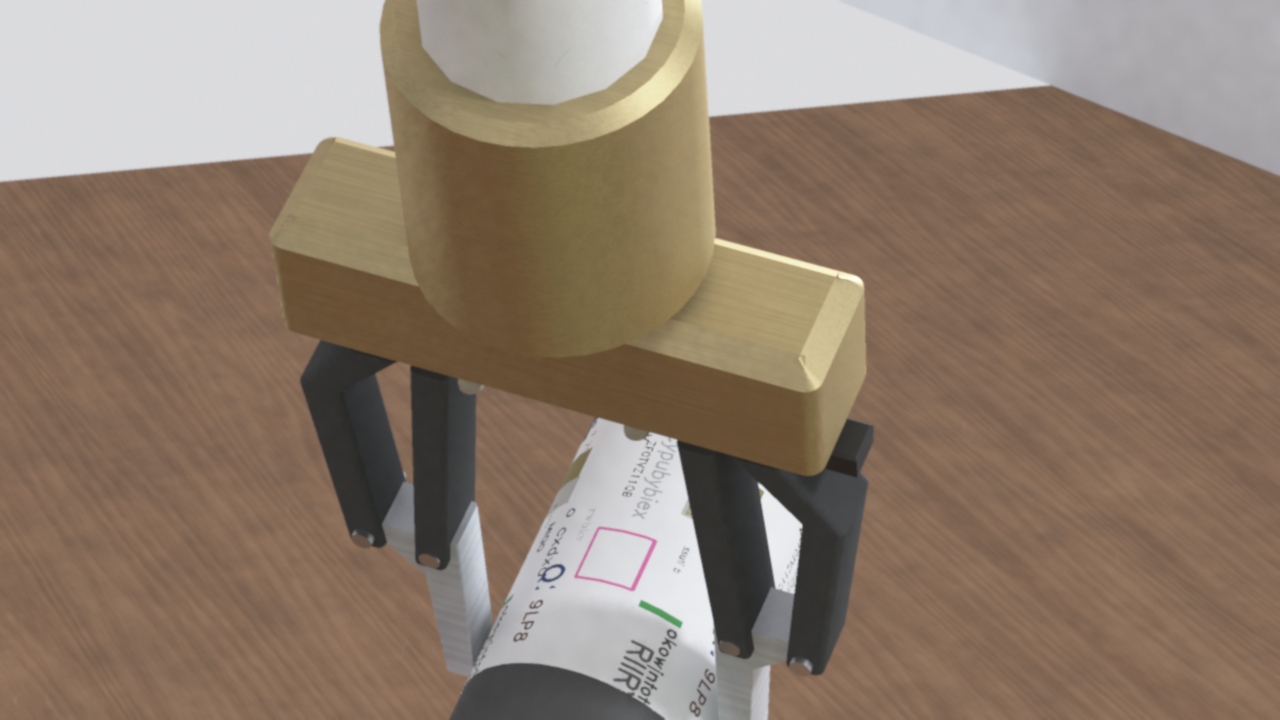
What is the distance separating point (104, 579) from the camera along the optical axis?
153.55 inches

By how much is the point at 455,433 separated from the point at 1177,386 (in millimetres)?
3413

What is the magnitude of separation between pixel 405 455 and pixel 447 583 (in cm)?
314.1

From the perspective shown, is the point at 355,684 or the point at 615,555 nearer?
the point at 615,555

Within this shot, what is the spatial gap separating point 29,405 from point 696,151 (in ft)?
11.166

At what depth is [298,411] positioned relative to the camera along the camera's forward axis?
4.253 metres

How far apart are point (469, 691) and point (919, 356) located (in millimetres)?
3399

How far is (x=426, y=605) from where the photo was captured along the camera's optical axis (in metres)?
3.867

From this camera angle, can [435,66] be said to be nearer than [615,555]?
Yes

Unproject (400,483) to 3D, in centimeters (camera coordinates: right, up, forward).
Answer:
(-4.9, -2.5, 102.2)

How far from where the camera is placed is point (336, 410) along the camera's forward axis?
3.238 ft

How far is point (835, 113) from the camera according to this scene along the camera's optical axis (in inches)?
200.07

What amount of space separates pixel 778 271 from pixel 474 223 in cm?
6.8

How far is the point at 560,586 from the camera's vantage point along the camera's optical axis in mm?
1034

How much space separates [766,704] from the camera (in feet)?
3.397

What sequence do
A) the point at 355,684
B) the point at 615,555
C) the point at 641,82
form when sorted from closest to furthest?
the point at 641,82 → the point at 615,555 → the point at 355,684

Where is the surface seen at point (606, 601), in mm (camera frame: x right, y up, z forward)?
(-7, -50, 1028)

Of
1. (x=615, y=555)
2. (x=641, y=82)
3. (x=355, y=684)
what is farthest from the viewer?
(x=355, y=684)

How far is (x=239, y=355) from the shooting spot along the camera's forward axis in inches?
172.36

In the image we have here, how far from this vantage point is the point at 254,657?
12.355 ft

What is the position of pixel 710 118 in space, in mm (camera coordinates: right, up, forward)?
(71, 244, 5056)

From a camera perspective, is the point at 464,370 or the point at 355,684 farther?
the point at 355,684

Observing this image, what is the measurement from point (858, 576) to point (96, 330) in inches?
33.05
